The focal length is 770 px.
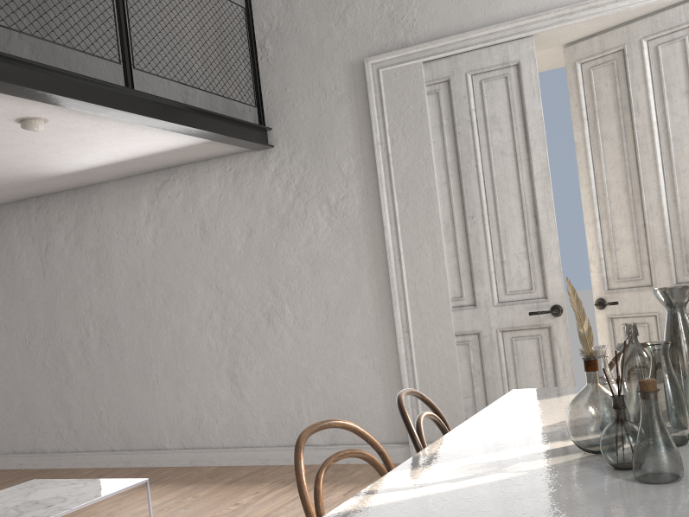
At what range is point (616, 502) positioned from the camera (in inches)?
57.7

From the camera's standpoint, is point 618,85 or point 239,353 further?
point 239,353

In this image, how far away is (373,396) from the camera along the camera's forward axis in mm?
5600

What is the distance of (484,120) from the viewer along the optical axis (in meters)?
5.27

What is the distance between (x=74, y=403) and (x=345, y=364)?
2.74m

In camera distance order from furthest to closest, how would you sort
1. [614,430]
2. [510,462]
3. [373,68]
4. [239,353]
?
[239,353]
[373,68]
[510,462]
[614,430]

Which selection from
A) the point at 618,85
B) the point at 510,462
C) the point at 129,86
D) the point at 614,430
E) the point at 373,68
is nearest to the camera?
the point at 614,430

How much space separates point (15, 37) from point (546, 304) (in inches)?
211

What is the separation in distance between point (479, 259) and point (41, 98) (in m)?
2.90

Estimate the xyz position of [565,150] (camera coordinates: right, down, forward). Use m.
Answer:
(12.85, -6.24, 44.38)

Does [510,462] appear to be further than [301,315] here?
No

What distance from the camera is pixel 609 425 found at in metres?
1.72

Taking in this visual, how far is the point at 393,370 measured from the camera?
553 centimetres

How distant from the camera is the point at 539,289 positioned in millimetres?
5105

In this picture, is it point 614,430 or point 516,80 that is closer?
point 614,430

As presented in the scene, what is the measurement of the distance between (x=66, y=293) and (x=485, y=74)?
4.13 meters

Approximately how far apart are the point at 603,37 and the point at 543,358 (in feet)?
7.20

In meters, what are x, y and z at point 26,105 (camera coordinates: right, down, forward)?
(-1.71, -0.82, 4.19)

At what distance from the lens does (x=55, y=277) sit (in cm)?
698

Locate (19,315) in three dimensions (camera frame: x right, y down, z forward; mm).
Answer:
(-3011, 535, 7181)

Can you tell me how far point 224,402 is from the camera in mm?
6184

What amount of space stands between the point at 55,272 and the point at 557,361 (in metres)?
4.49

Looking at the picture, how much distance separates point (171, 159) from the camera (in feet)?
19.8
